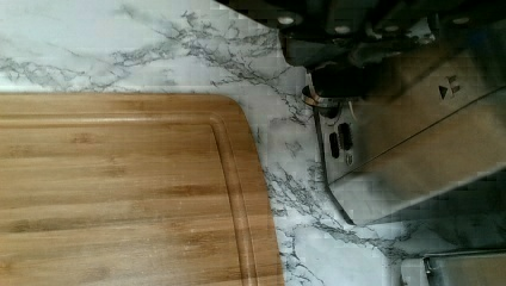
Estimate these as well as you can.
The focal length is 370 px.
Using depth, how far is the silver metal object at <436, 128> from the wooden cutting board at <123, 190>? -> The distance of the silver metal object at <436, 128> from the wooden cutting board at <123, 190> is about 17.6 centimetres.
